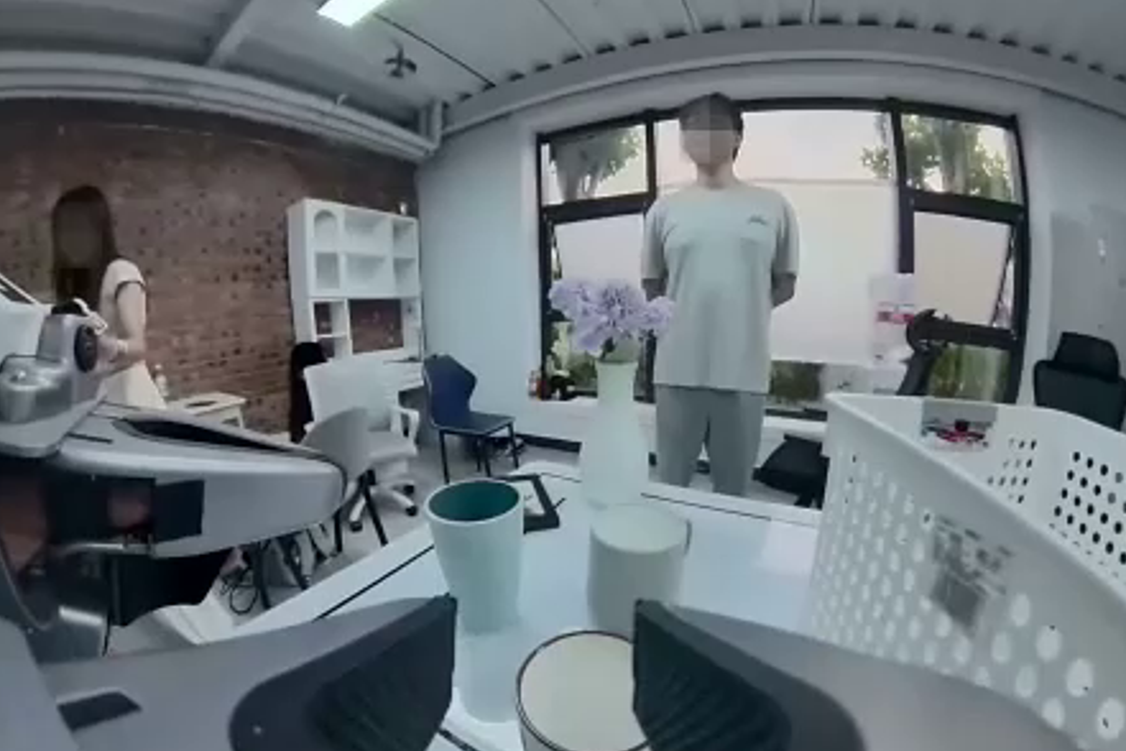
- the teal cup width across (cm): 6.5
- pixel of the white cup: x=588, y=729
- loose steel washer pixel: No loose steel washer visible
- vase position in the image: x=614, y=453
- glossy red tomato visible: NO
